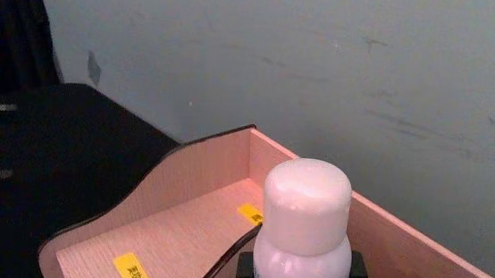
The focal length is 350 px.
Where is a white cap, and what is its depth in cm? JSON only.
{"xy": [306, 191], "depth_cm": 12.5}
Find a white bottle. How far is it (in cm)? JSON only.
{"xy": [302, 251], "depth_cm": 13.0}
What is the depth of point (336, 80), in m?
0.332
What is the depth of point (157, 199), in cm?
29.2
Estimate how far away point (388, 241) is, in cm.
23.3
